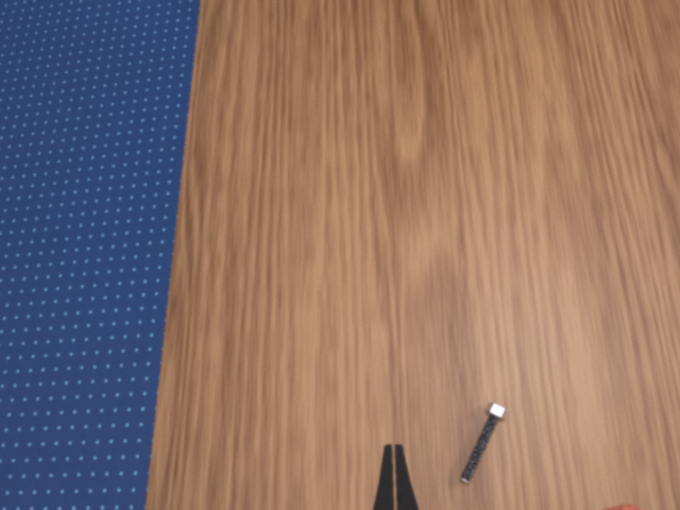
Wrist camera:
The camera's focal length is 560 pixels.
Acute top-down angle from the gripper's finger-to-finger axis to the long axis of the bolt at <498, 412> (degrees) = 60
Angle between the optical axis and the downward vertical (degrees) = 24
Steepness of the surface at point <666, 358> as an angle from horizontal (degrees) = 0
